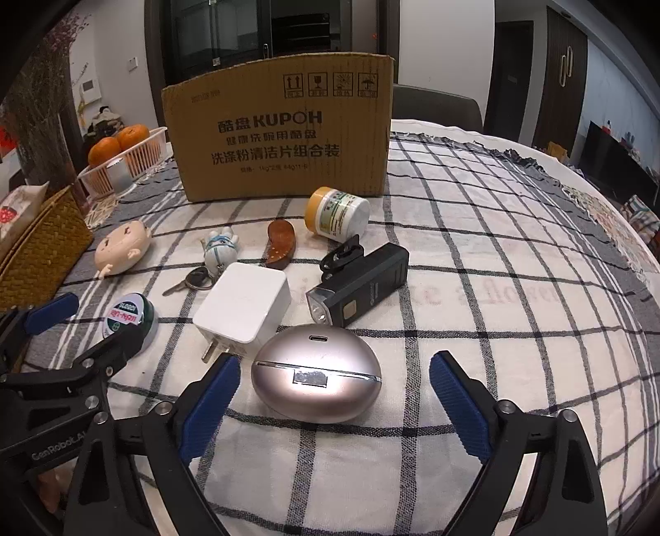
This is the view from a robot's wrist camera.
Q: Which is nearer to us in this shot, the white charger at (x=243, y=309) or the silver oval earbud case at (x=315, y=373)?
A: The silver oval earbud case
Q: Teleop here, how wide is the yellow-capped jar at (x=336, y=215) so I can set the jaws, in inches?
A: 2.0 inches
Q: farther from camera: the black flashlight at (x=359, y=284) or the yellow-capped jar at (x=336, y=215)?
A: The yellow-capped jar
